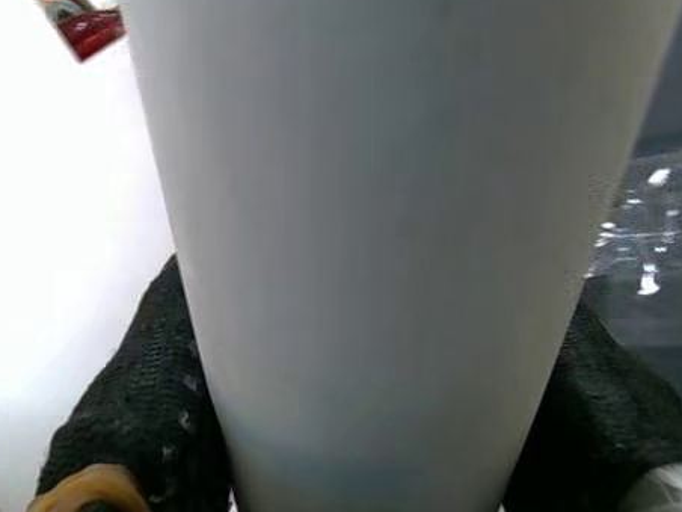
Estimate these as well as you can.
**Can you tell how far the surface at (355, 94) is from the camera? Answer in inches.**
about 1.8 in

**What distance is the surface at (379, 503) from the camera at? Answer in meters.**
about 0.060 m

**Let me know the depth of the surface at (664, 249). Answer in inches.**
about 12.7 in

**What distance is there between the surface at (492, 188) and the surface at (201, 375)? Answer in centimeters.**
about 3.4 cm

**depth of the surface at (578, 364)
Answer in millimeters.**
about 67 mm

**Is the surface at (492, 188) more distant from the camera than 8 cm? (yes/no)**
no

